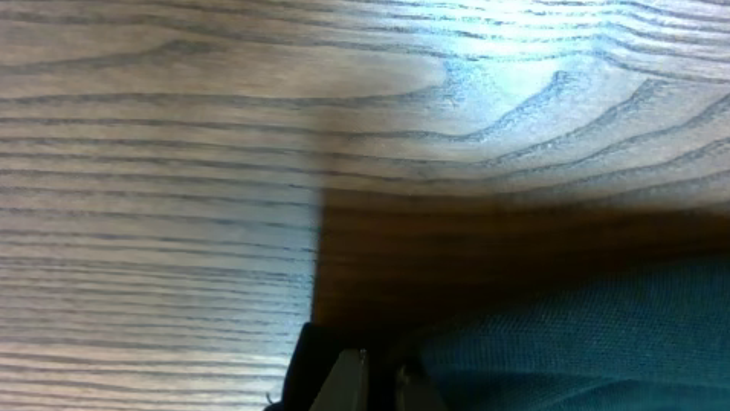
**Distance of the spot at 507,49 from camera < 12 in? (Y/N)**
Y

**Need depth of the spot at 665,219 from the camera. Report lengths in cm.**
17.7 cm

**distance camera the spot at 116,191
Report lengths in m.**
0.175 m

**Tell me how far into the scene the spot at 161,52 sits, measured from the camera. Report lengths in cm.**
15.5 cm

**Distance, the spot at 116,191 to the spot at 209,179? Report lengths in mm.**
33 mm

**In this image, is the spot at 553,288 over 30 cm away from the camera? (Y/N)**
N

